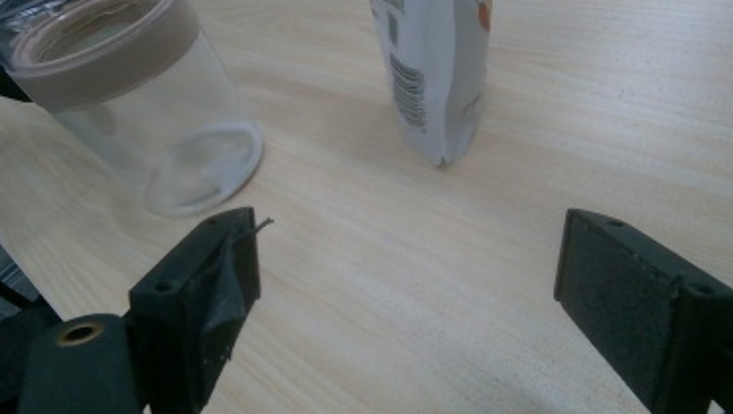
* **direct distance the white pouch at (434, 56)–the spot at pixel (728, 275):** 13.5 centimetres.
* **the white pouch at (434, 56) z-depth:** 17.6 centimetres.
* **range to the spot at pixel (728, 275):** 15.1 centimetres.
